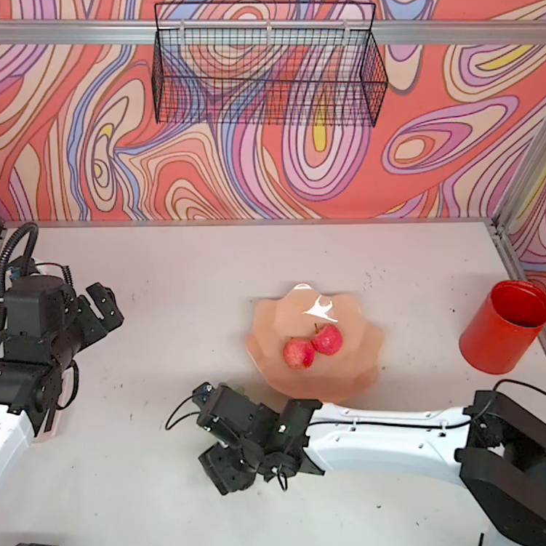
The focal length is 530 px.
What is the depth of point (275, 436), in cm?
62.6
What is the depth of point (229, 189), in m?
1.22
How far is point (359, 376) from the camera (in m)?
0.96
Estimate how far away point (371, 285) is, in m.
1.13
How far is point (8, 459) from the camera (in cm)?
50.2
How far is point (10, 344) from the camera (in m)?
0.58
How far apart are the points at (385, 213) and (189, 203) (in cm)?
47.0
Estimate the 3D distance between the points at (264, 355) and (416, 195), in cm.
55.7
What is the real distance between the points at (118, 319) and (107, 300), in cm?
3.0
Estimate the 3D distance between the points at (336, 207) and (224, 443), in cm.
72.5
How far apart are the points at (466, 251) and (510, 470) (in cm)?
83.5
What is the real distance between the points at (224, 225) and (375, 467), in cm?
79.2
